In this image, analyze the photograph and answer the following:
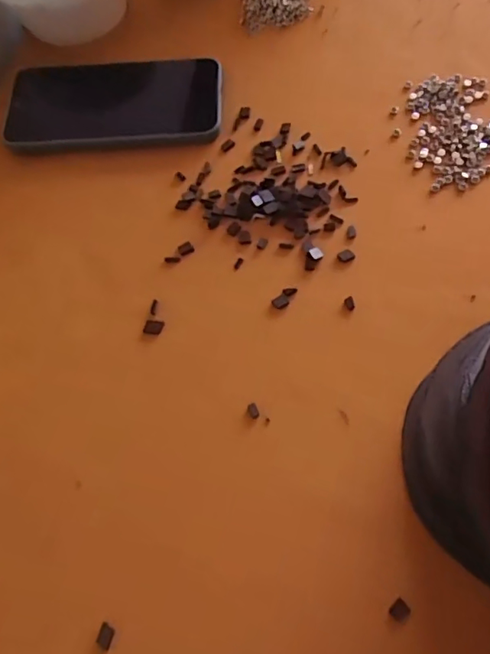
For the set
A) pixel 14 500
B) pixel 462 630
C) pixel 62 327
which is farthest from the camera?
pixel 62 327

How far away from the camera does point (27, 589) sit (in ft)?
1.028

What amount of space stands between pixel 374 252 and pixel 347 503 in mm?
154

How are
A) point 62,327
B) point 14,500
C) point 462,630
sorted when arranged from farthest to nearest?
point 62,327, point 14,500, point 462,630

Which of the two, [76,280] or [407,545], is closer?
[407,545]

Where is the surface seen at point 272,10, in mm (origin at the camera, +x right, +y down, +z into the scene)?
(22, -265, 414)

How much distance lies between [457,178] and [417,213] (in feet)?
0.133

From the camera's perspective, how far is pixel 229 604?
0.297 m

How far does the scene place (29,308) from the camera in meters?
0.370

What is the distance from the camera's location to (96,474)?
0.327 meters

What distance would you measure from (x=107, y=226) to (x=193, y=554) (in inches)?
8.62

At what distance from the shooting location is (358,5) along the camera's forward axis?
416mm

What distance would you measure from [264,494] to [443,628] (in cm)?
10.9

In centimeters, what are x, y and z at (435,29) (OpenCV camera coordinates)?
(15.8, -24.8, 40.2)

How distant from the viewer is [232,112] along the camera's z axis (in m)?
0.394

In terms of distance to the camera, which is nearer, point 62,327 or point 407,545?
point 407,545

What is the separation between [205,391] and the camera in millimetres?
332

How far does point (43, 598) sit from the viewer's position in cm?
31.1

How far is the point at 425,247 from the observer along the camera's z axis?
0.342 metres

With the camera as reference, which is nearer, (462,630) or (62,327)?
(462,630)

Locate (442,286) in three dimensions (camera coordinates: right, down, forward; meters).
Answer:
(0.127, -0.026, 0.332)

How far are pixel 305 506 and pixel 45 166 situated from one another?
11.86 inches

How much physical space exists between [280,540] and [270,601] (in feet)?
0.091
